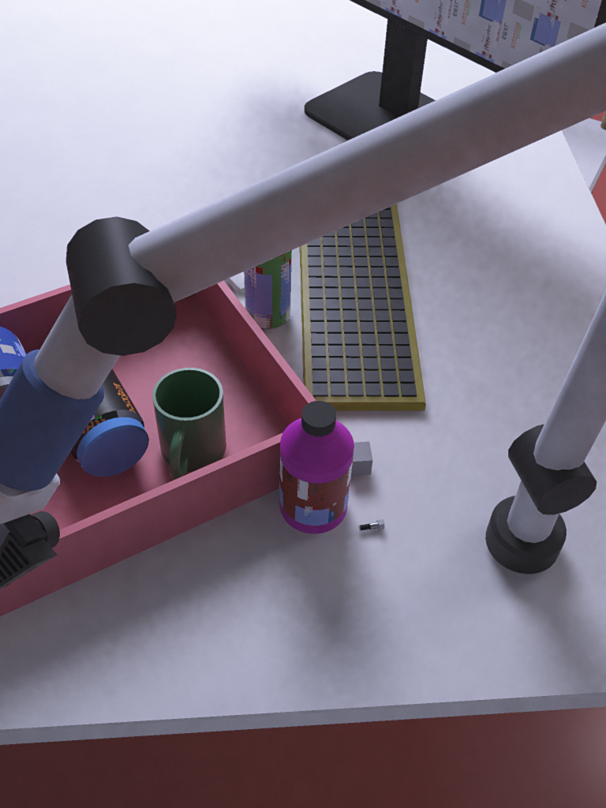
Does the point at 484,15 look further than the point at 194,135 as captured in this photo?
No

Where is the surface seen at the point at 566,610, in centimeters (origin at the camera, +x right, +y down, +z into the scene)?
(23.9, 18.7, 80.7)

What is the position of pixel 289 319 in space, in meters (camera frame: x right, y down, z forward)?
(-0.015, -0.100, 1.044)

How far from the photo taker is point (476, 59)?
114.4 centimetres

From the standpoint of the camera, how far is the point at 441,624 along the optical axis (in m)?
0.80

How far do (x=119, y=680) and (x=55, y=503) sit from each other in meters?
0.20

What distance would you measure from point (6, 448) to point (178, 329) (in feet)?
1.66

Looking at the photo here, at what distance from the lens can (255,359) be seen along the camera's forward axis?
0.95 meters

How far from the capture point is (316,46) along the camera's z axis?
1465 millimetres

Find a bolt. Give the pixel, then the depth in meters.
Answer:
[373, 525], 0.852 meters

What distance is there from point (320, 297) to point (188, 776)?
86.2 cm

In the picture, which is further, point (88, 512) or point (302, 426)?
point (88, 512)

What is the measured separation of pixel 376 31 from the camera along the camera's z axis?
1503 mm

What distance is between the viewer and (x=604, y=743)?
4.923 ft

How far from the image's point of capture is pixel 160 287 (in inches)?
18.86

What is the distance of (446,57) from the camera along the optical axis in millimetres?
1450

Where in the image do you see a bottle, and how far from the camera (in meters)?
(316, 469), 0.778 meters

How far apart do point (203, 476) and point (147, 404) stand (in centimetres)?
17.8
